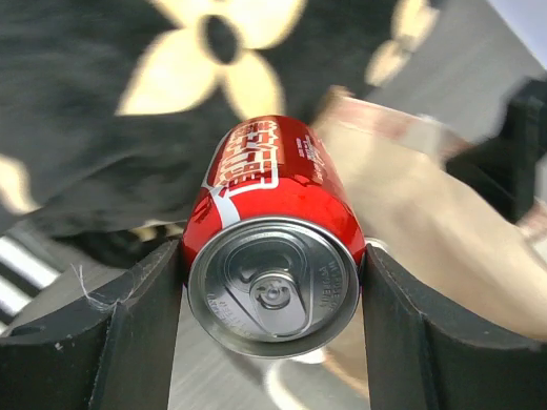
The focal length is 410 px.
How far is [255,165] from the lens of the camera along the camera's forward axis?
135 millimetres

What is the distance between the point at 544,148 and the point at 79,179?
0.991 ft

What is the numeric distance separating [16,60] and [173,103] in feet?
0.29

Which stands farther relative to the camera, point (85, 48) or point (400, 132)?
point (400, 132)

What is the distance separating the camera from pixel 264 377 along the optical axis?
49.5 cm

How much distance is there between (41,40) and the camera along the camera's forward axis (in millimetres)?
226

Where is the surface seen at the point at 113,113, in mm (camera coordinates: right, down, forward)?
(-101, -58, 260)

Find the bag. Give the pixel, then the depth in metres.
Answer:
(443,220), 0.412 metres

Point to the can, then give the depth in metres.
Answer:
[274,232], 0.117 metres

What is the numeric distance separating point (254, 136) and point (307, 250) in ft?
0.20

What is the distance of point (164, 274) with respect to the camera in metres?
0.12

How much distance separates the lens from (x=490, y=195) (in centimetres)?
29.2

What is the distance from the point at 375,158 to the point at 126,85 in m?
0.21

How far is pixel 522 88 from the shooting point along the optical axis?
22.8 centimetres

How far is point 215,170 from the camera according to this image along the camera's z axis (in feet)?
0.48

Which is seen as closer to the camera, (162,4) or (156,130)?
(162,4)

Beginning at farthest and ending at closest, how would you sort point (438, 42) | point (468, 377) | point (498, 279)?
point (438, 42), point (498, 279), point (468, 377)

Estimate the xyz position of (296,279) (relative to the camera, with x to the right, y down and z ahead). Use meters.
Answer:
(0.007, 0.022, 0.123)

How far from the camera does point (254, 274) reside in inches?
4.86
